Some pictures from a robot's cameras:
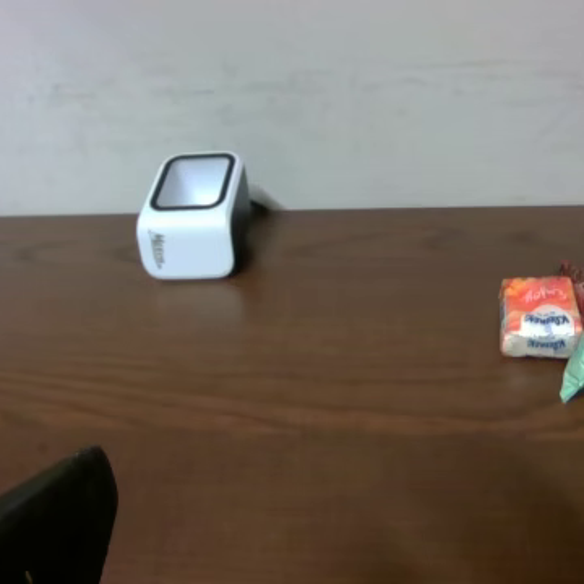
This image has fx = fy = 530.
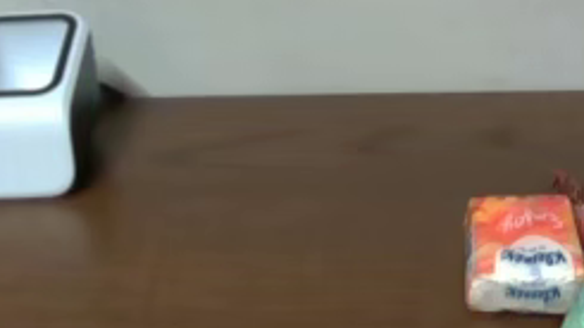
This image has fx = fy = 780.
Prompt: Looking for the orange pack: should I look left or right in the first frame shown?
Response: right

